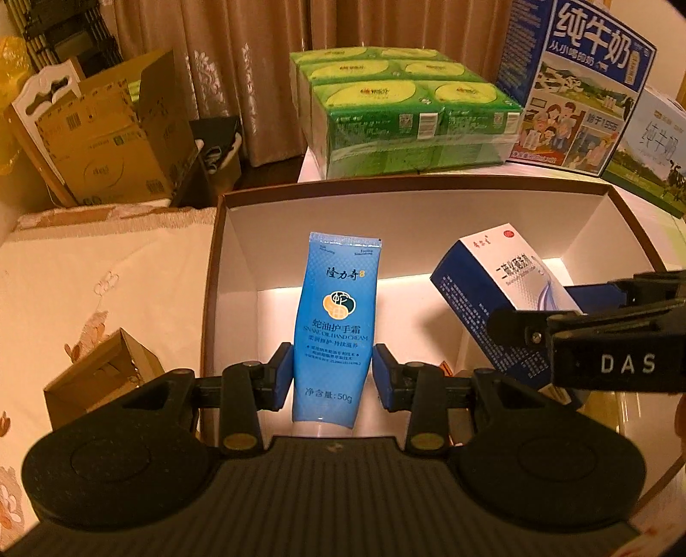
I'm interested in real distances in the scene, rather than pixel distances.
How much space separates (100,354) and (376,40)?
1339 millimetres

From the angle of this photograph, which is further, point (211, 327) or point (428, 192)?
point (428, 192)

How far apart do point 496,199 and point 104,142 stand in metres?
0.91

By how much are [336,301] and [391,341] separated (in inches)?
4.28

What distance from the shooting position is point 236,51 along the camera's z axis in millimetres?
1073

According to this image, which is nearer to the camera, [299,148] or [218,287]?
[218,287]

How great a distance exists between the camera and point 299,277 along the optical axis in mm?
270

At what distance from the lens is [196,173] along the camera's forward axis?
1006 millimetres

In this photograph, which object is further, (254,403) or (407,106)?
(407,106)

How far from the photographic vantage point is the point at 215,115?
134.2 centimetres

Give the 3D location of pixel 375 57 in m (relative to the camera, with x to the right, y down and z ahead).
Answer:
(0.060, -0.315, 0.392)

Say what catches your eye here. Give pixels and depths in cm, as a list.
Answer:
- big cardboard box (107, 137): 63.5 cm
- blue hand cream tube (337, 309): 16.4 cm
- large brown-rimmed box (386, 184): 19.9 cm
- small open cardboard box (99, 377): 42.0 cm

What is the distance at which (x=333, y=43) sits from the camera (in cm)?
98.1

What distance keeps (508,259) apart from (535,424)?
0.13 metres

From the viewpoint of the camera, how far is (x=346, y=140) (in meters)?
0.30

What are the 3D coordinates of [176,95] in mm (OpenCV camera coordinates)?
(-482, -536, 779)

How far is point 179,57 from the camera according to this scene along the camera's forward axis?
3.443 feet

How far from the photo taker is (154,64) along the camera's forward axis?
59.0 cm
